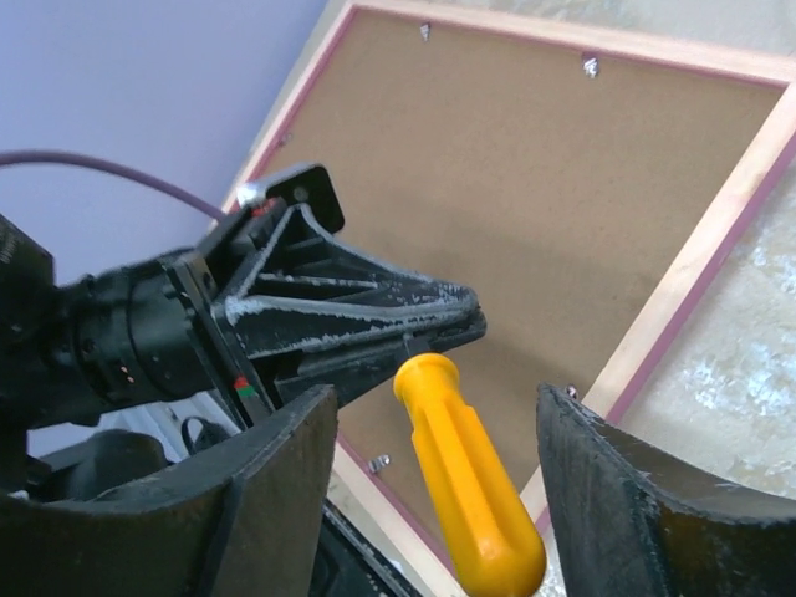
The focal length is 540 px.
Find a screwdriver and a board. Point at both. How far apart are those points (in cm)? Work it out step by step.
Screwdriver: at (494, 541), depth ≈ 10.0 cm
Board: at (556, 156), depth ≈ 35.4 cm
Offset across the image ≈ 15.7 cm
Depth offset = 35.4 − 10.0 = 25.4 cm
Total distance = √(offset across the image² + depth offset²) = √(15.7² + 25.4²) = 29.9 cm
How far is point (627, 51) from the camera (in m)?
0.34
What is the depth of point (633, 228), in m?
0.31
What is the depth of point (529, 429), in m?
0.31
